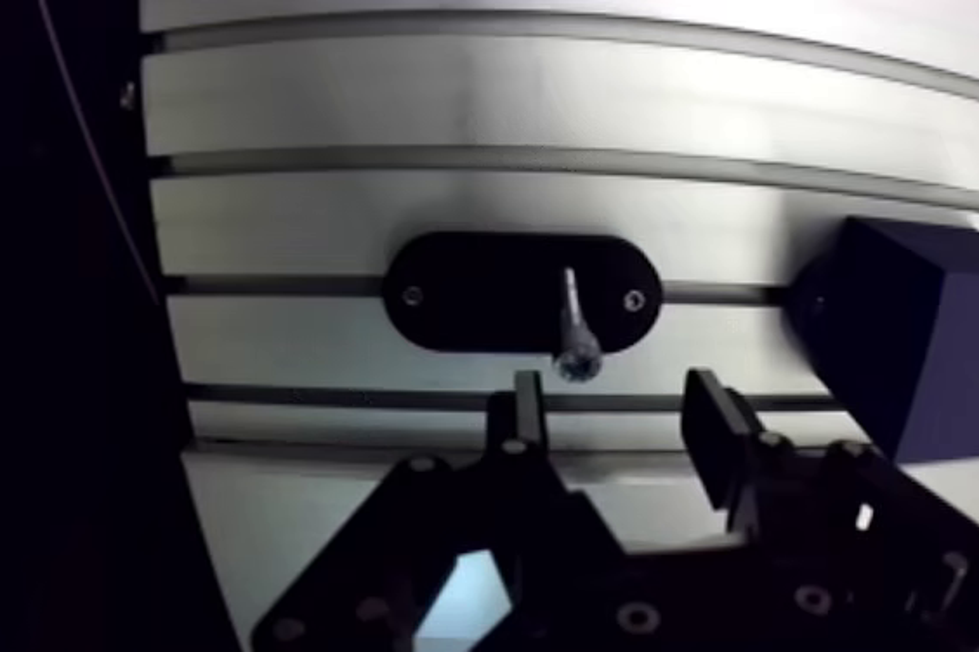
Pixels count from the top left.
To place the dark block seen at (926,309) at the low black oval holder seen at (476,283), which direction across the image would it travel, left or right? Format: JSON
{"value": "left"}
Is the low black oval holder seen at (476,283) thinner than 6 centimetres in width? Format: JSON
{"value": true}
